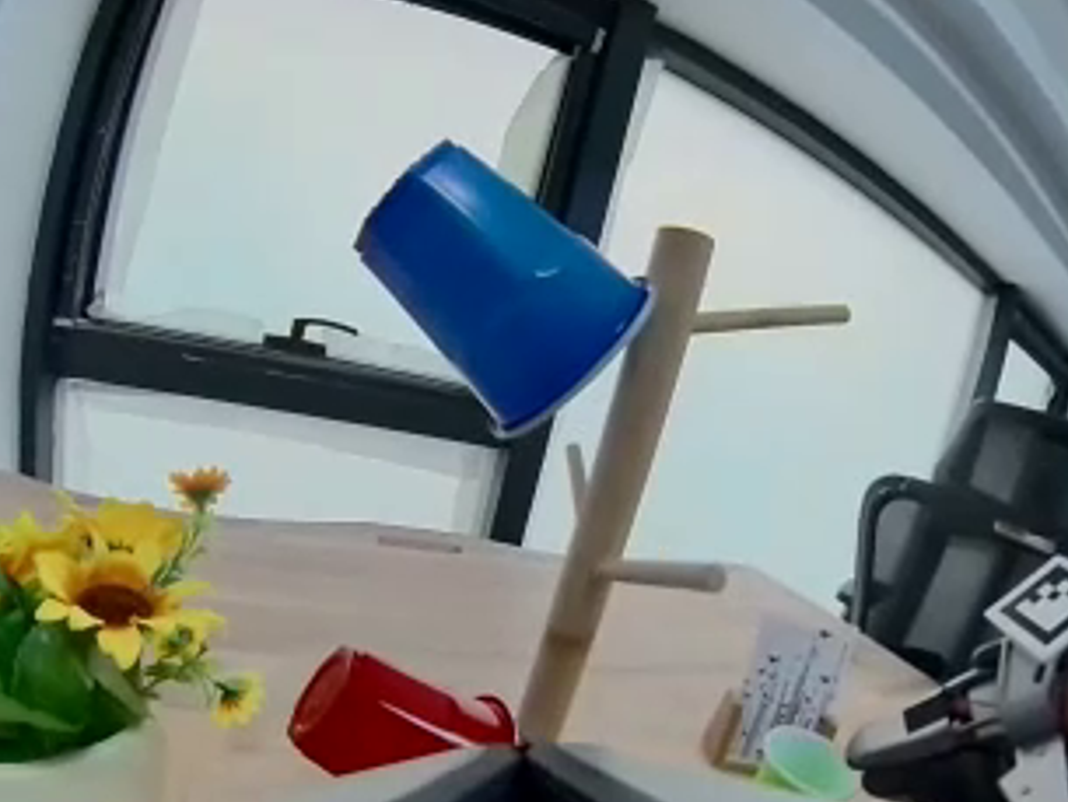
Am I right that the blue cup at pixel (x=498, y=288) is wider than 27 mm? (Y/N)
Y
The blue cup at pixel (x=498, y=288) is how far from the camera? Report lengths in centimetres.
approximately 14.1 cm
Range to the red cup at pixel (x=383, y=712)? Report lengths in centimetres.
approximately 19.0 cm
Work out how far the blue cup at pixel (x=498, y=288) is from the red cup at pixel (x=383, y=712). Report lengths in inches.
approximately 6.2 in
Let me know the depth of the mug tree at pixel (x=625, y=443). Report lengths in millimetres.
approximately 185 mm
